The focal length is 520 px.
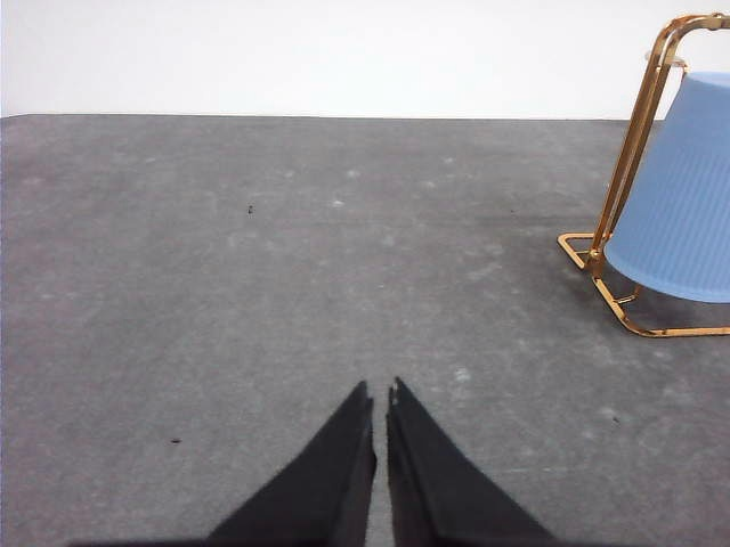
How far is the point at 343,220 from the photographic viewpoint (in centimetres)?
44.3

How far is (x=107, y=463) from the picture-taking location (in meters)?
0.235

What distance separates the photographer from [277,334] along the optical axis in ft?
1.032

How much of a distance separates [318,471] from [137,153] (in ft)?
1.823

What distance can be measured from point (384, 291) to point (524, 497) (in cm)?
16.6

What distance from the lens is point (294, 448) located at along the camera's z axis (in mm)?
246

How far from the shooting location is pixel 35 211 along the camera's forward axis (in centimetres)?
43.5

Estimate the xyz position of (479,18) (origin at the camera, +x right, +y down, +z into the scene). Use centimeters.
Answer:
(12.2, -31.0, 63.5)

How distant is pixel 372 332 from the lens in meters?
0.319

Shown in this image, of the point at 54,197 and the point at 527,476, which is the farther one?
the point at 54,197

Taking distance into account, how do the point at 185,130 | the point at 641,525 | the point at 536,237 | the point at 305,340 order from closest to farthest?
the point at 641,525 → the point at 305,340 → the point at 536,237 → the point at 185,130

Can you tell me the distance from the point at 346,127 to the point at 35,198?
35.3cm

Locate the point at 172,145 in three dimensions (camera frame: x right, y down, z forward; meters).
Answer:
(-0.231, -0.142, 0.580)

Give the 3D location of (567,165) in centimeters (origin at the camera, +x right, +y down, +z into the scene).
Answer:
(20.7, -11.8, 57.4)

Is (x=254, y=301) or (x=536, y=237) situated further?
(x=536, y=237)

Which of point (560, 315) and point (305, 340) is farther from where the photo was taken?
point (560, 315)

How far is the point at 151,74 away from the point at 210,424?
1.762ft

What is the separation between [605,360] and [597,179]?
293mm

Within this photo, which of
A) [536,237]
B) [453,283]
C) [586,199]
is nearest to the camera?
[453,283]

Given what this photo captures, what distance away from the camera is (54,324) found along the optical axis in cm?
31.5

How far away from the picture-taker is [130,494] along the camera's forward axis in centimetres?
22.3

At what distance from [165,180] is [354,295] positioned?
26.1 cm

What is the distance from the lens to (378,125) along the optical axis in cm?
66.8
